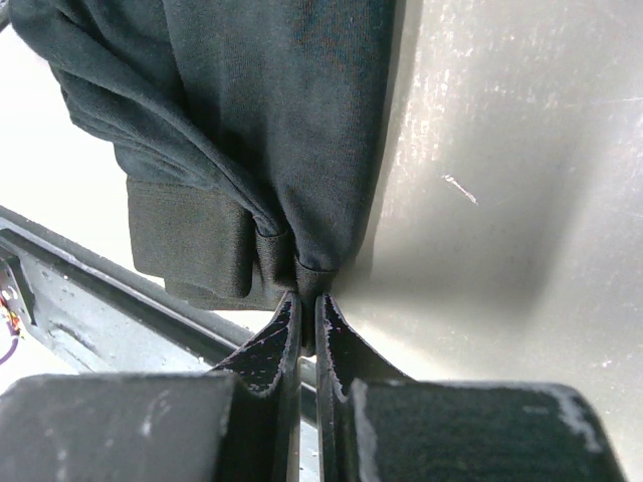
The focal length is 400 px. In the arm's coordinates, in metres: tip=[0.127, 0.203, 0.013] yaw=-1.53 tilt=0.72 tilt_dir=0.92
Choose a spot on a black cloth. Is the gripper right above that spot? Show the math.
Black cloth: at (237, 109)
Going straight down, the gripper lands at: (320, 290)
Gap right in the image ≈ -0.023 m
Gap up in the image ≈ 0.067 m
Image right, in the arm's axes = (cos(yaw), sin(yaw)) = (cos(-1.53), sin(-1.53)) = (0.041, -0.999)
Image up, in the arm's axes = (-sin(yaw), cos(yaw)) = (0.999, 0.041)
Move = gap right × image right + gap up × image up = -0.023 × (0.041, -0.999) + 0.067 × (0.999, 0.041) = (0.066, 0.026) m
Target = tip + move = (0.127, 0.203) + (0.066, 0.026) = (0.193, 0.229) m
Length of the move = √(0.066² + 0.026²) = 0.071 m
Lined up (within 0.02 m)? 0.071 ≥ 0.02, so no
